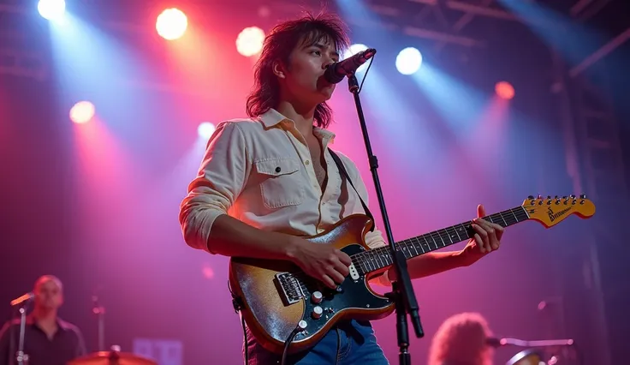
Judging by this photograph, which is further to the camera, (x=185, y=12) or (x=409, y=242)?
(x=185, y=12)

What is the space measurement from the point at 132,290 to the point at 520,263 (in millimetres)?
5886

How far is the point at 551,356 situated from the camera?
22.7ft

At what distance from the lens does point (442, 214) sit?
32.4 ft

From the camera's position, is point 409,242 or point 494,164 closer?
point 409,242

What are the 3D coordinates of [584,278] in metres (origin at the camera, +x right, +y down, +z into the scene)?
(3.52, 1.25, 8.29)

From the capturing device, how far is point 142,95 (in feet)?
32.7

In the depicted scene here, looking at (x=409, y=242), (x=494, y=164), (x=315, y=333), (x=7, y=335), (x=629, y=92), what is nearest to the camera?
(x=315, y=333)

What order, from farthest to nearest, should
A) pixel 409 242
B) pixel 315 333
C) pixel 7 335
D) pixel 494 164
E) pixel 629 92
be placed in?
pixel 494 164
pixel 629 92
pixel 7 335
pixel 409 242
pixel 315 333

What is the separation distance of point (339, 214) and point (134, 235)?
7.82 m

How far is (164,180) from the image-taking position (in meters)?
10.3

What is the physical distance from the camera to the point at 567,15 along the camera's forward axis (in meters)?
8.46

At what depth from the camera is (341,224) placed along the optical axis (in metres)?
2.69

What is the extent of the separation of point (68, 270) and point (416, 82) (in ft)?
19.9

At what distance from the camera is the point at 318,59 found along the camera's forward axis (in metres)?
3.18

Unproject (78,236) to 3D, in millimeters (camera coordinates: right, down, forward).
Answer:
(-3623, 819, 9711)

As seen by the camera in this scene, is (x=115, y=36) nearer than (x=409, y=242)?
No

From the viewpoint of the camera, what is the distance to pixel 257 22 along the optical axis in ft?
29.9

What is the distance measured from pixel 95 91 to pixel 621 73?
7374mm

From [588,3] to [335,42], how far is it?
627 centimetres

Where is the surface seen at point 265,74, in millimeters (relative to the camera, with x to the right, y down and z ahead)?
(-267, -588, 3445)

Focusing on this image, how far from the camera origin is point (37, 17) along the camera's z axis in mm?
8391

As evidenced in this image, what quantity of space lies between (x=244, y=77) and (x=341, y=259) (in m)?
7.79
